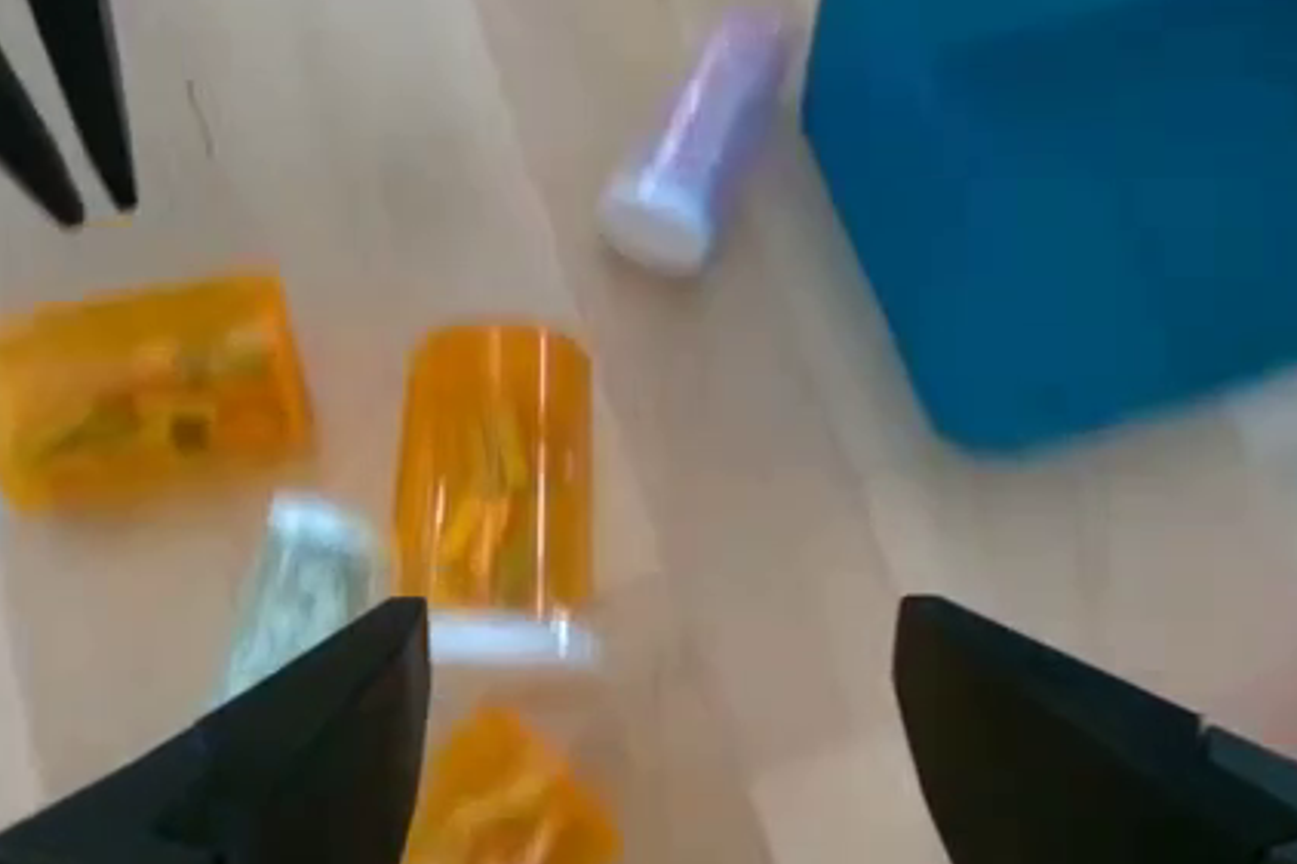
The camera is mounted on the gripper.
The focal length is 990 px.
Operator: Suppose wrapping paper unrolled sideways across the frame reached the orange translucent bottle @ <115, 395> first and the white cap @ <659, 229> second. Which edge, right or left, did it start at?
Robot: left
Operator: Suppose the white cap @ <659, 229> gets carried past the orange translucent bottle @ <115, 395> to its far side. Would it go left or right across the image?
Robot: left
